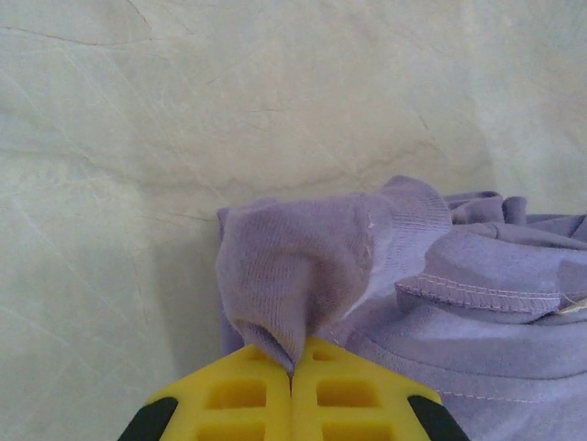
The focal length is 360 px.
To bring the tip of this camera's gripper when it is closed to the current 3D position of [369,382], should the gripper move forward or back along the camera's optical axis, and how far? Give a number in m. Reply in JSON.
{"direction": "back", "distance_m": 0.024}

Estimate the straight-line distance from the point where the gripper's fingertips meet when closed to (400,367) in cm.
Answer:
3.2

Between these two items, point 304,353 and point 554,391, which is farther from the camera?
point 554,391

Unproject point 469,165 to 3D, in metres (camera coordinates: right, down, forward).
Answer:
(0.120, -0.037, 0.237)

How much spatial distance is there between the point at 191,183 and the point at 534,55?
318 millimetres

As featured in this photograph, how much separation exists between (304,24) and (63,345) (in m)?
0.180

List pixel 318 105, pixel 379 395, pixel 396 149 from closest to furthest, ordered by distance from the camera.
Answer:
pixel 379 395
pixel 318 105
pixel 396 149

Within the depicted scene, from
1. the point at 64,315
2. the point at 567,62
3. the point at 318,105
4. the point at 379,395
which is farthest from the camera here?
the point at 567,62

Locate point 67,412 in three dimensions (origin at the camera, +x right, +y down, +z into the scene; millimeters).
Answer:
(-72, 62, 116)

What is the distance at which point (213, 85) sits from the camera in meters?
0.158

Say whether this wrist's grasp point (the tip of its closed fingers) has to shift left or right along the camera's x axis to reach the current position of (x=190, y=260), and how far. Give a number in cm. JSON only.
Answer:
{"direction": "left", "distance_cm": 3.9}

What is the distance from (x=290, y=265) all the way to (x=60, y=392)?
0.332 feet

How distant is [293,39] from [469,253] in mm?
138

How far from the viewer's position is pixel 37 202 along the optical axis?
0.395 ft

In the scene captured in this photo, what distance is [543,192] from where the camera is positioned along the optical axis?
278 mm

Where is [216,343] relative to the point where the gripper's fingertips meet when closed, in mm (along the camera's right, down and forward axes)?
(-29, 13, 50)

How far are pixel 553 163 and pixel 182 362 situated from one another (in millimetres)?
318

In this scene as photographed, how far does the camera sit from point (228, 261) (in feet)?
0.226

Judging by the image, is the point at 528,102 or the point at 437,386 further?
the point at 528,102

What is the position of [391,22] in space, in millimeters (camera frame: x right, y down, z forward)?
(63, -123, 220)

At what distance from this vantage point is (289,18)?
183 millimetres

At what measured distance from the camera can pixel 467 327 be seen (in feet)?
0.335

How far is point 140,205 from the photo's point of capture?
136mm

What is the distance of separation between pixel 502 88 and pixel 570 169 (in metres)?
0.102

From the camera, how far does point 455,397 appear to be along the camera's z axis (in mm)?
101

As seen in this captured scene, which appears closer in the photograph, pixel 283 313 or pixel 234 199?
pixel 283 313

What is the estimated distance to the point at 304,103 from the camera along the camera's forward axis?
18.0 centimetres
